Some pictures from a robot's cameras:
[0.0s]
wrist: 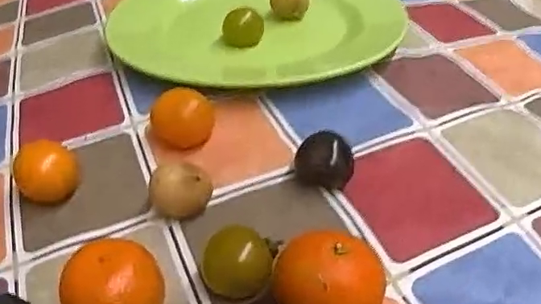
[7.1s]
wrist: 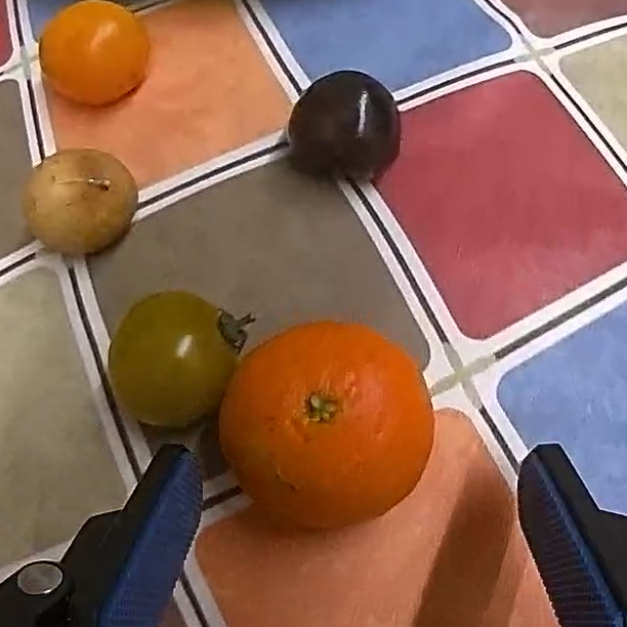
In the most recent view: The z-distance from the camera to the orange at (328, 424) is 106 mm.
